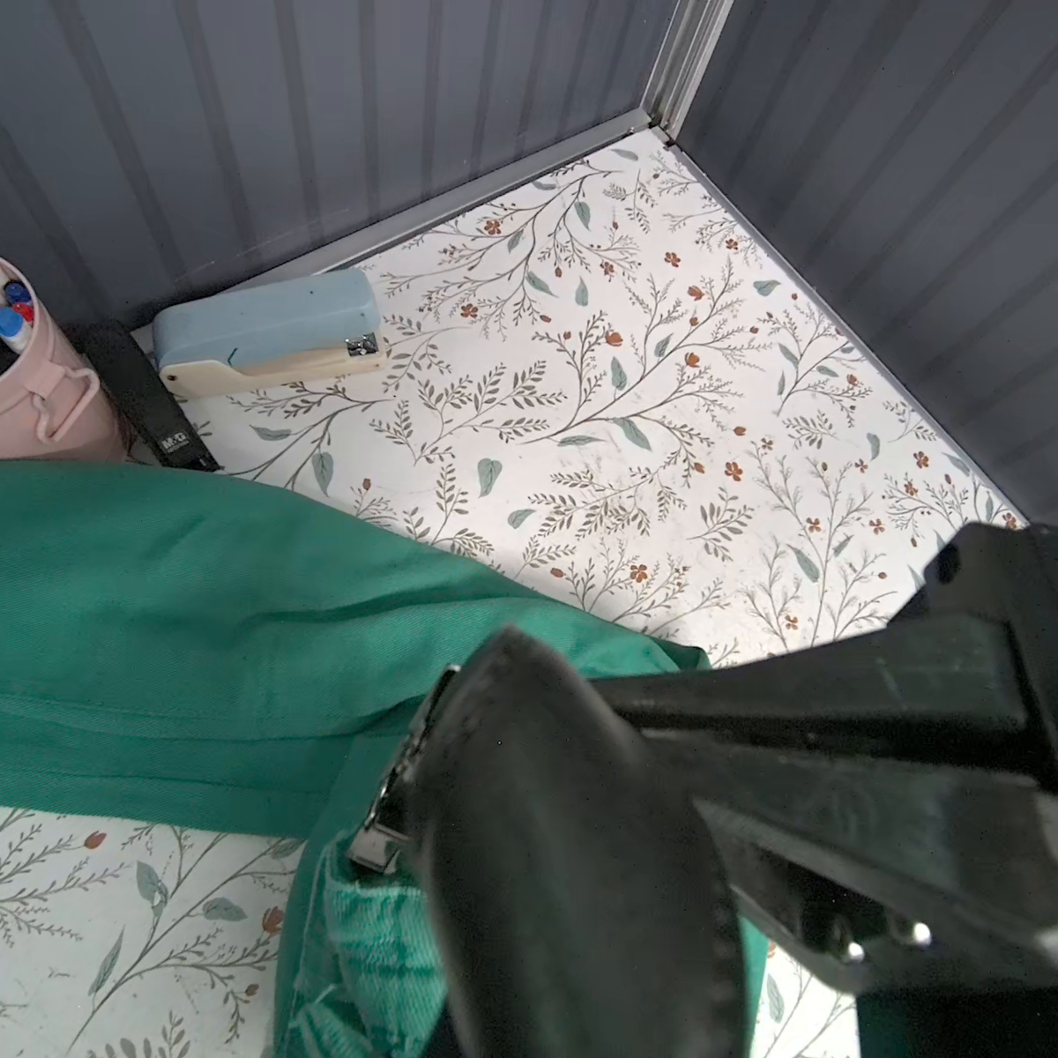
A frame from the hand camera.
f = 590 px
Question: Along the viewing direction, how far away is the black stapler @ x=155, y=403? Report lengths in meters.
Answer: about 0.373 m

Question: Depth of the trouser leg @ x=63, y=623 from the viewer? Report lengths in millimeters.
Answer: about 341 mm

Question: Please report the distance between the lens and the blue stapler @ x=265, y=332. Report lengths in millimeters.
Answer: about 395 mm

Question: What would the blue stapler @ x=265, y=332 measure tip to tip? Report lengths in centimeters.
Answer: about 14.5 cm

